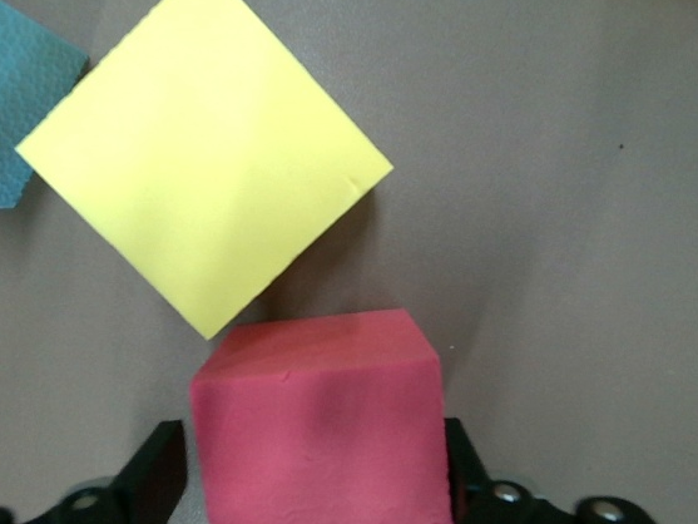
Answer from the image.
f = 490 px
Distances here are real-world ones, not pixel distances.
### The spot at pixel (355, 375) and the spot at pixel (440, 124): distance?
About 97 mm.

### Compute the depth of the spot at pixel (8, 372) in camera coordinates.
About 173 mm.

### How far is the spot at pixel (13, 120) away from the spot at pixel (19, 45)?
About 24 mm.

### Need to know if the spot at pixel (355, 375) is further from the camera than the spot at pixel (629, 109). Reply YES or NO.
NO.

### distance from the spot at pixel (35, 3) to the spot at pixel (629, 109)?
About 210 mm.

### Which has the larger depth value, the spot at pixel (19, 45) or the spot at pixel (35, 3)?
The spot at pixel (35, 3).

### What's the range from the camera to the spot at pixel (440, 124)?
About 170 mm.

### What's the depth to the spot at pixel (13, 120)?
About 143 mm.

